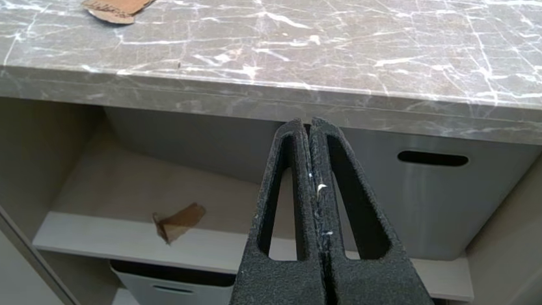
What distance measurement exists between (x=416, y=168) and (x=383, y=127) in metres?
0.185

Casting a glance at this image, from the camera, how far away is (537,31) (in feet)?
1.209

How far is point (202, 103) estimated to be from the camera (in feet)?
1.111

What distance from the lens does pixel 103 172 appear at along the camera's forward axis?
2.611 feet

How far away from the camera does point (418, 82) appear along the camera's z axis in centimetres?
31.9

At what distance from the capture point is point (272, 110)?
334 mm

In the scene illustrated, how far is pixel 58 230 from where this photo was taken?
712mm

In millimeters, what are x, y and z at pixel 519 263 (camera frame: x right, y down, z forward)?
(322, 143, 541)

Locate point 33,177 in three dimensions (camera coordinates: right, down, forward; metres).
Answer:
(-0.384, 0.041, 0.678)

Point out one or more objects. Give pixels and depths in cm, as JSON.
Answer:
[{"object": "tiny scrap", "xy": [179, 220], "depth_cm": 72.6}]

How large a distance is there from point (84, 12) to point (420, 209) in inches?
18.35

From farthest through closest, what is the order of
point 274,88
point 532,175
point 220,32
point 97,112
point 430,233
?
point 97,112 > point 430,233 > point 532,175 > point 220,32 > point 274,88

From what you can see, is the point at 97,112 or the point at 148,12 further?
the point at 97,112

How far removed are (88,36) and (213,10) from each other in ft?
0.368

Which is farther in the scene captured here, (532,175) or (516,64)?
(532,175)

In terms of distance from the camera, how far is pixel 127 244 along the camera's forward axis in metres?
0.697

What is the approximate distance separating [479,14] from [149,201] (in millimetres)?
590

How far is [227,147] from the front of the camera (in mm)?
711
